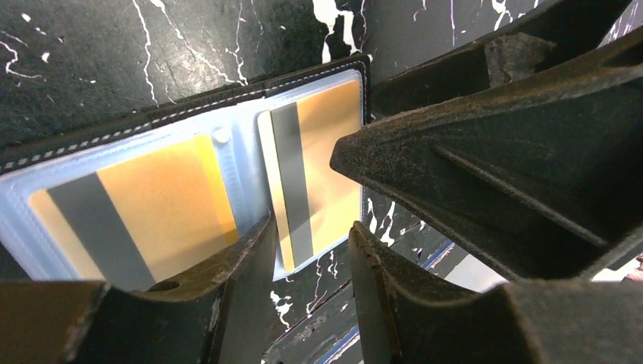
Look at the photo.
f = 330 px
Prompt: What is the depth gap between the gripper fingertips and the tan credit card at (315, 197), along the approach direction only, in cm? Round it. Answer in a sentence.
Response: Looking down the gripper's axis, the fingertips are behind the tan credit card at (315, 197) by 2 centimetres.

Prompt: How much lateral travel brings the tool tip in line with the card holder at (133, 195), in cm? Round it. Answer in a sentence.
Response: Measured sideways from the fingers, the position of the card holder at (133, 195) is 6 centimetres to the left.

